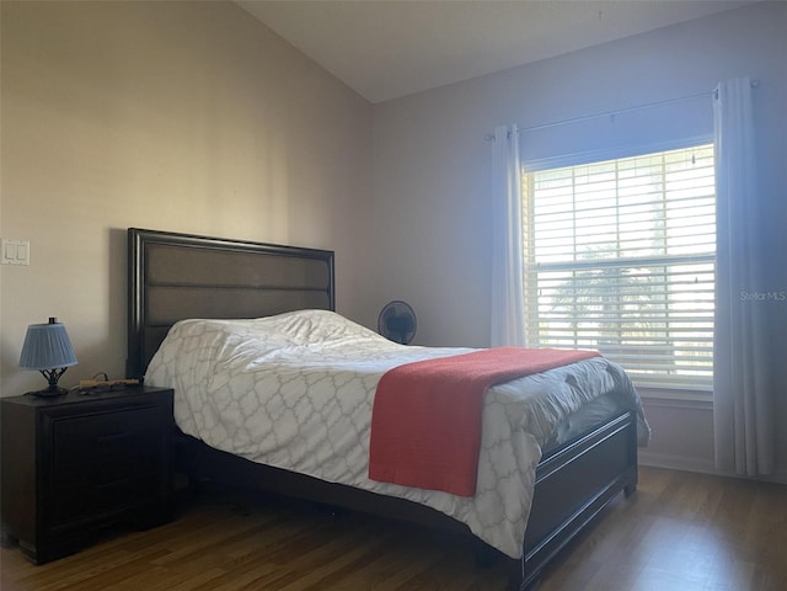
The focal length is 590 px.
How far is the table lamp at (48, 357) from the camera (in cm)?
245.7
